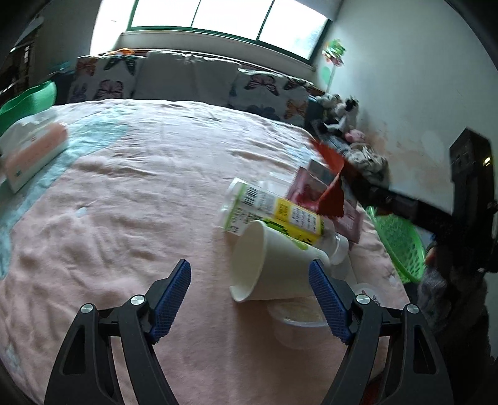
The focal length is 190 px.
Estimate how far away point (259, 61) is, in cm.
145.9
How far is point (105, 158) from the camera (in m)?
0.244
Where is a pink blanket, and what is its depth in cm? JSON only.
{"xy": [135, 206], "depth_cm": 20.7}
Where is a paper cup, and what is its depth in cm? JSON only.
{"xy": [270, 263], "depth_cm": 13.8}
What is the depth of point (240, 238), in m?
0.193
